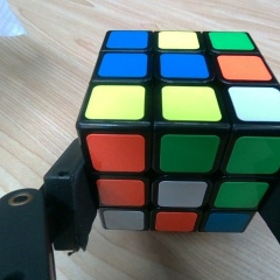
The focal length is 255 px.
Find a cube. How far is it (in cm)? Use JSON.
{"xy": [187, 127], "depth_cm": 5.6}
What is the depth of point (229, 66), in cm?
7.1
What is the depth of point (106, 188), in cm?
7.2
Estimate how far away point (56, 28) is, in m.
0.237
